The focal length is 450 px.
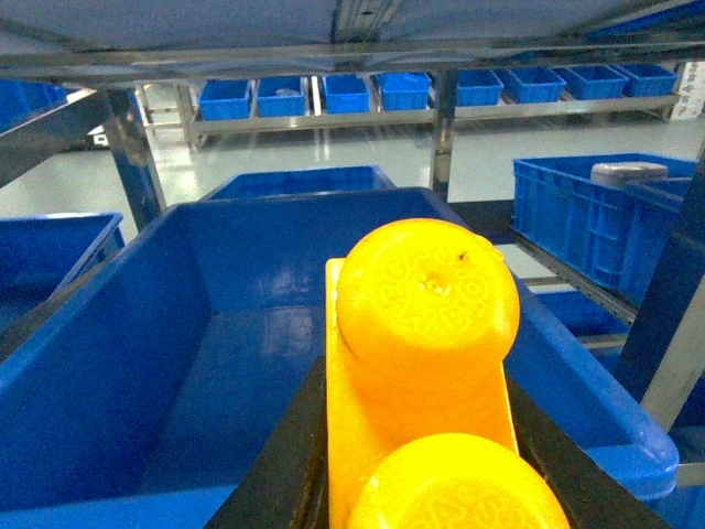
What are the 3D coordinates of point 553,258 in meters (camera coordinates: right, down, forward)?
(0.388, -0.033, 0.892)

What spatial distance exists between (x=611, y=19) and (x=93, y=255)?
993 mm

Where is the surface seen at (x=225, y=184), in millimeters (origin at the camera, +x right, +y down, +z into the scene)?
(-280, -186, 911)

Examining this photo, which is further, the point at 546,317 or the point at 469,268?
the point at 546,317

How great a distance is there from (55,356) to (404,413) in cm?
31.7

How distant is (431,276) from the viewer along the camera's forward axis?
0.07 metres

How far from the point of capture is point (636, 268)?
0.64 meters

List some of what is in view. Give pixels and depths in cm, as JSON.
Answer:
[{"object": "yellow block", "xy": [424, 365], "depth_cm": 6.2}]

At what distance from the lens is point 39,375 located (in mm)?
281

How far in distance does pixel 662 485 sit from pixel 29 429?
341 millimetres

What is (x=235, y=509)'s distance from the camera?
6.0 centimetres

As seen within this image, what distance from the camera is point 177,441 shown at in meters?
0.45

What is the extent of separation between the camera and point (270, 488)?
0.06 m

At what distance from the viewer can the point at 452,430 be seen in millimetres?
71

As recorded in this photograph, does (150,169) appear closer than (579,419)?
No

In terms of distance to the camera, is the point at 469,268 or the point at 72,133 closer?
the point at 469,268

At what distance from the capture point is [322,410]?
73 mm

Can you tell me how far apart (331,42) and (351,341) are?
0.49 meters
